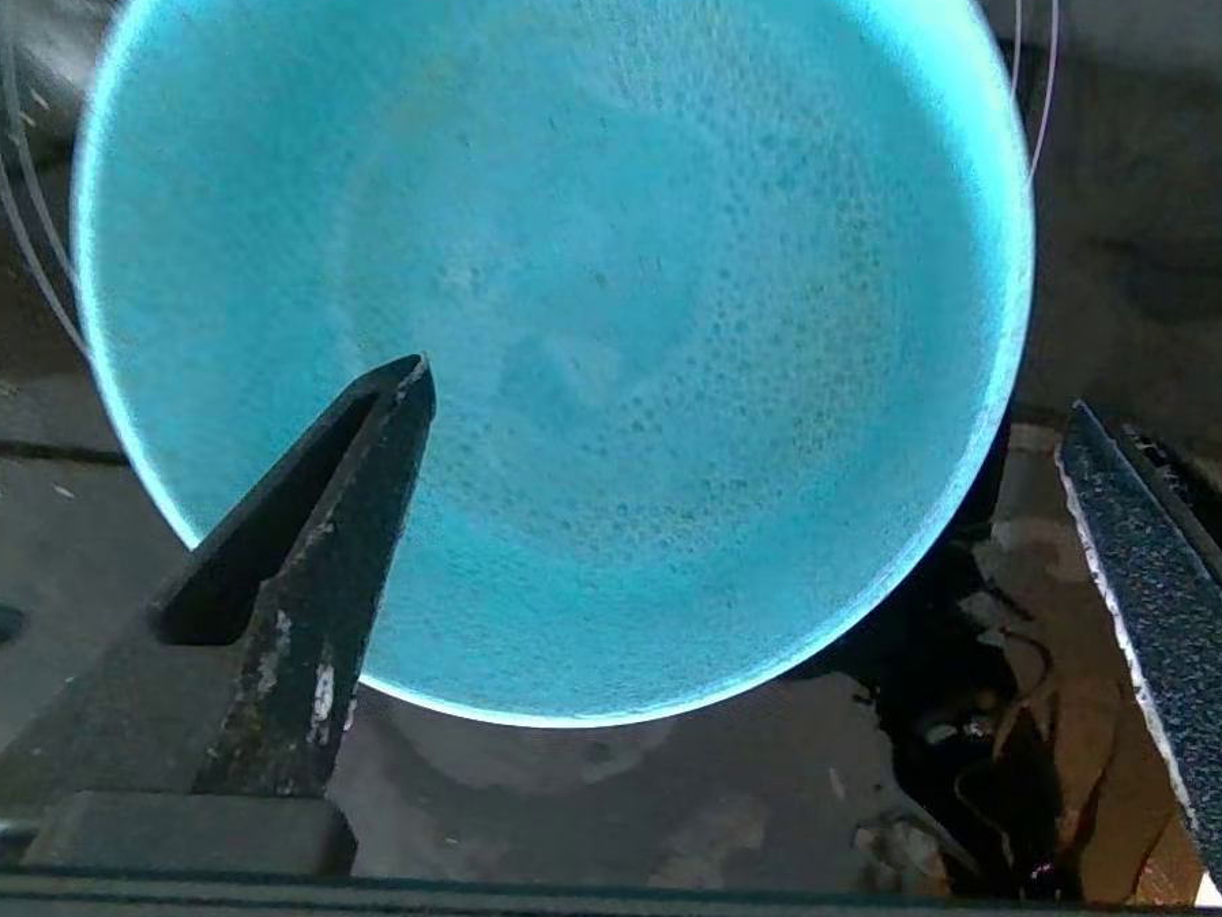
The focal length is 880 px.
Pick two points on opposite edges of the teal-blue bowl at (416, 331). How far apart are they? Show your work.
Physical size ≈ 11.4 cm
Edges: (85, 331), (1026, 331)
Apparent size = 1026 − 85 = 941 px
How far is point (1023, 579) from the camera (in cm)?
15.9
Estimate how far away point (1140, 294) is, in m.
0.15
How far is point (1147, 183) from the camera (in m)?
0.14
